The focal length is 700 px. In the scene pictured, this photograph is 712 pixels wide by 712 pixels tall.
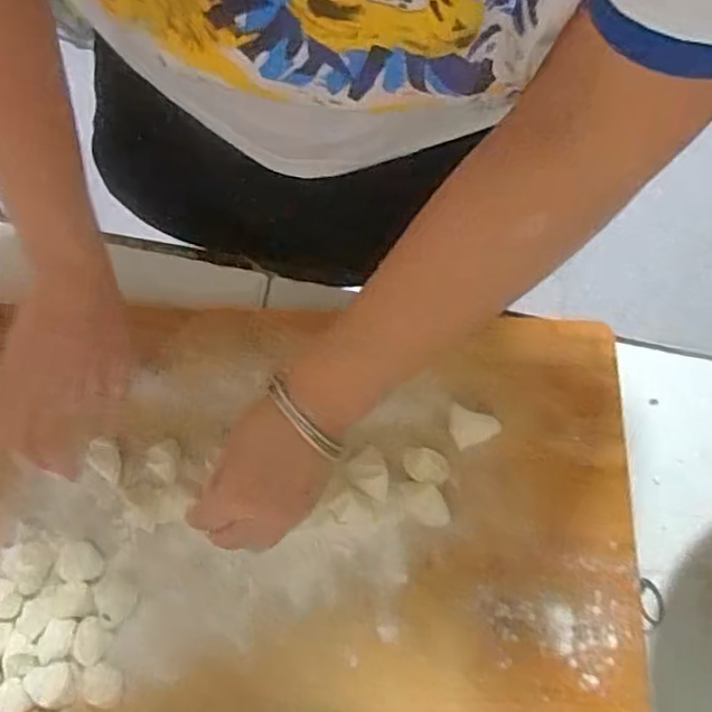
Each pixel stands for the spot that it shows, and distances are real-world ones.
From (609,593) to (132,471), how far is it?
1.133ft

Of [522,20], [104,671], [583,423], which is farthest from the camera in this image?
[583,423]

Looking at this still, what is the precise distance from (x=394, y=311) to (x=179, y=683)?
28.8 centimetres

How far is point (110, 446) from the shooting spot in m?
0.49

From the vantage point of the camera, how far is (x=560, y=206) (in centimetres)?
33.6

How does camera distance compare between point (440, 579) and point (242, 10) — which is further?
point (440, 579)

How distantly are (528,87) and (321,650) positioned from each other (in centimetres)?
37.1

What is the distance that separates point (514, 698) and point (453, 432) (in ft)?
0.59

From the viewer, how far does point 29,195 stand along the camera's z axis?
39.3 cm

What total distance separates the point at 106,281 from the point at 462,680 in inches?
13.85

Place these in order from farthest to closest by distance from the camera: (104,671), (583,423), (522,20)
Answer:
(583,423) > (104,671) > (522,20)

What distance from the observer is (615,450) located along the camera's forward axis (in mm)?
533

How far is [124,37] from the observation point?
47.2 cm

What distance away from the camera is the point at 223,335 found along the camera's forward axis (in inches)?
20.53

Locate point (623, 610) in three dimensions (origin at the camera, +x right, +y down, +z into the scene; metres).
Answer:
(0.181, 0.175, 0.507)

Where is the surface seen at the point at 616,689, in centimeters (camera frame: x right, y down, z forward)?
(17.1, 22.2, 49.2)

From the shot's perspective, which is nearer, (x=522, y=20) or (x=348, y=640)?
(x=522, y=20)

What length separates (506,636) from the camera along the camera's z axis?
0.49 meters

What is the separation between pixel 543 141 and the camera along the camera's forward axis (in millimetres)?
331

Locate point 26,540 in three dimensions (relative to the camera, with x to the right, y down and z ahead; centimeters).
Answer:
(-23.5, 13.1, 47.7)

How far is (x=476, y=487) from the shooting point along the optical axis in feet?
1.69

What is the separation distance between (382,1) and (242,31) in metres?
0.09
